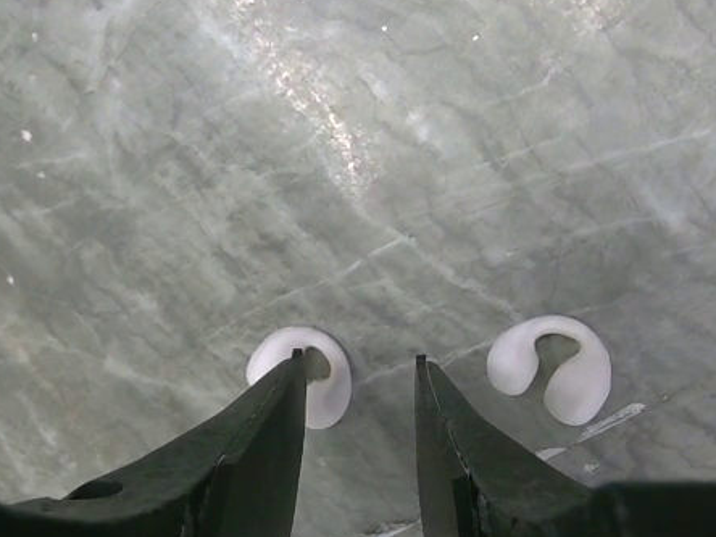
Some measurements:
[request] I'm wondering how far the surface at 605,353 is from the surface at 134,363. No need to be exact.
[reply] 130 millimeters.
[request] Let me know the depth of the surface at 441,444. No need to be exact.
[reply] 94 millimeters.
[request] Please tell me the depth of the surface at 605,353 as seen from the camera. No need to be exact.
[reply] 140 millimeters.
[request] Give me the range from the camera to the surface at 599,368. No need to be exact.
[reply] 139 millimeters.
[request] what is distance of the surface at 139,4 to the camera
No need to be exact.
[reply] 160 millimeters.
